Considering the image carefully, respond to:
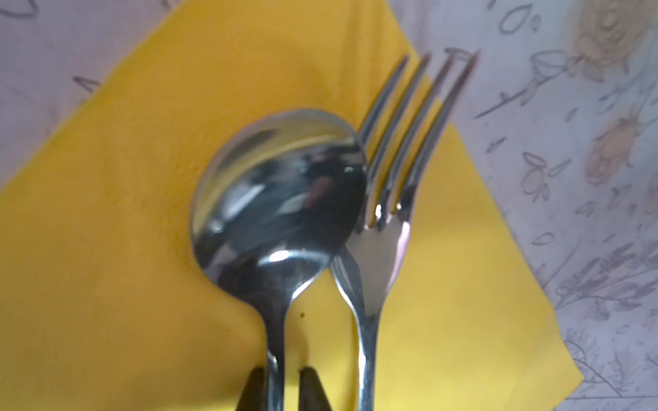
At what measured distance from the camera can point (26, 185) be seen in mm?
55

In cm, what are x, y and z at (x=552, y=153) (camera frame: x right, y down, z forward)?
(6.1, -1.4, 10.9)

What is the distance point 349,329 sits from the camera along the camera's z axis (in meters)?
0.101

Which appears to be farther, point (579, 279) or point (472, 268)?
point (579, 279)

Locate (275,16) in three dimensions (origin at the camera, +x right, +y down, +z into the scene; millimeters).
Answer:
(-10, -31, 61)

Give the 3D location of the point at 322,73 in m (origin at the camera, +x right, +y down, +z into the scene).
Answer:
(-0.002, -0.024, 0.069)

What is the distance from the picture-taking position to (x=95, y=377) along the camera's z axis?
0.076 meters

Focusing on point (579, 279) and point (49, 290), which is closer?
point (49, 290)

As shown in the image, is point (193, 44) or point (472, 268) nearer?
point (193, 44)

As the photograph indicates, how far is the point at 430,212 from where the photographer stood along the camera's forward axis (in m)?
0.097

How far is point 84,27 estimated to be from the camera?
0.167 feet

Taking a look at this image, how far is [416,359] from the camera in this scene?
0.120 meters

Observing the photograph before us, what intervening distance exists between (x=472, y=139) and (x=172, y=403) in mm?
96

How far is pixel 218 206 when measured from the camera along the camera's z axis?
0.065 metres

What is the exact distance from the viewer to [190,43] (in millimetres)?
57

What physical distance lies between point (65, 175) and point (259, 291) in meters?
0.043

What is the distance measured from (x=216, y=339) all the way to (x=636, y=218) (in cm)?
14.7

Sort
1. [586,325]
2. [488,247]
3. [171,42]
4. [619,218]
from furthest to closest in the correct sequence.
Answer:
[586,325] → [619,218] → [488,247] → [171,42]

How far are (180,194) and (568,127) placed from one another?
10.4 centimetres

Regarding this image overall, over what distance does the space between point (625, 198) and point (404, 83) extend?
10.1 cm

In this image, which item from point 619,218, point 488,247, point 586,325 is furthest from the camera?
point 586,325

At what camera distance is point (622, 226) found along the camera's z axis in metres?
0.140
